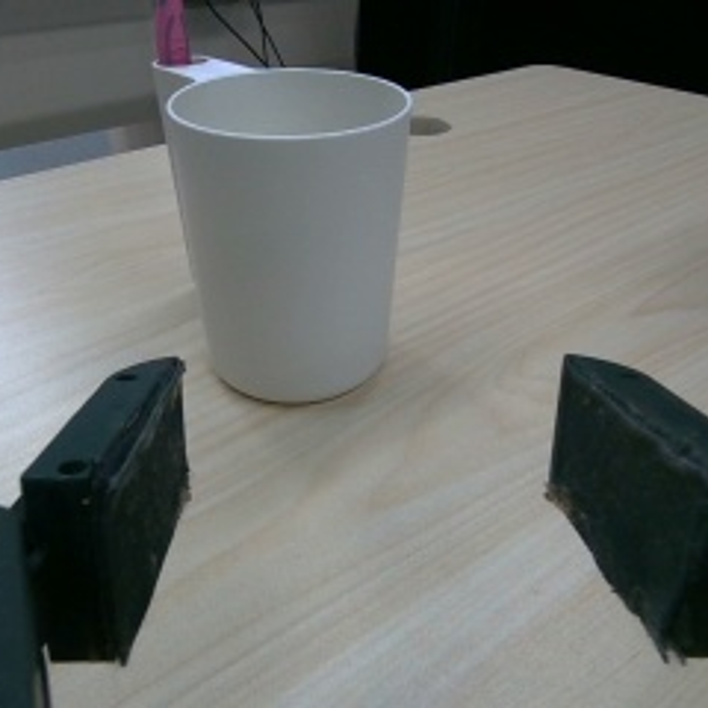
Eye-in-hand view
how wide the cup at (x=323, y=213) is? 70 millimetres
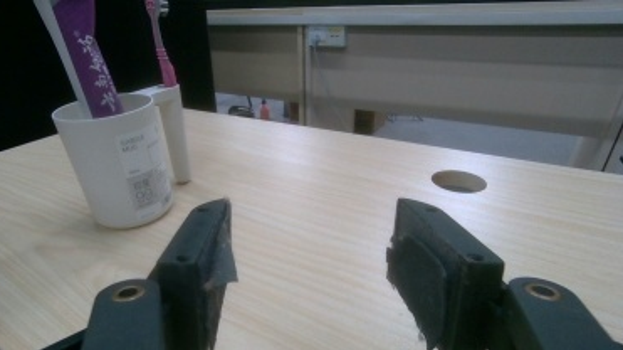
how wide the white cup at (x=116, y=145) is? 72 millimetres
